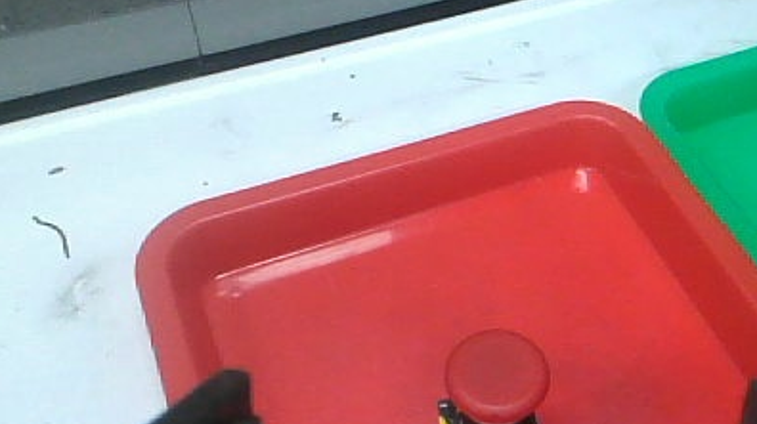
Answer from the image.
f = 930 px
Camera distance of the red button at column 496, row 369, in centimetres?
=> 33.9 centimetres
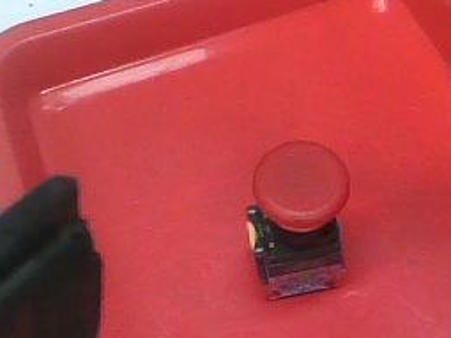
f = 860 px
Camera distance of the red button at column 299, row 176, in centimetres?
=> 33.8 centimetres
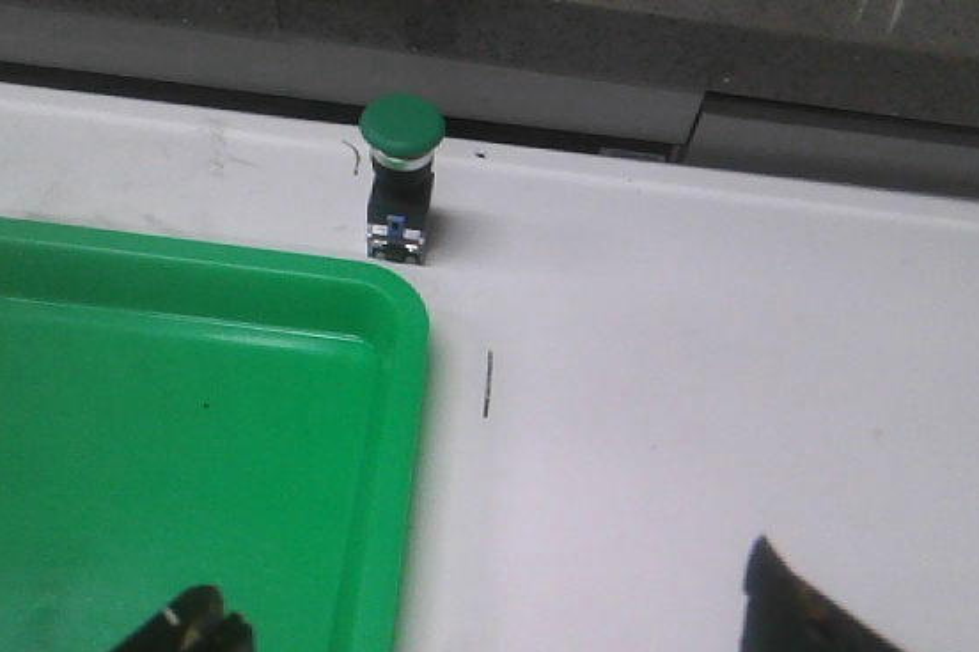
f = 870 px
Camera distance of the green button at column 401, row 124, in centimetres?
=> 39.1 centimetres
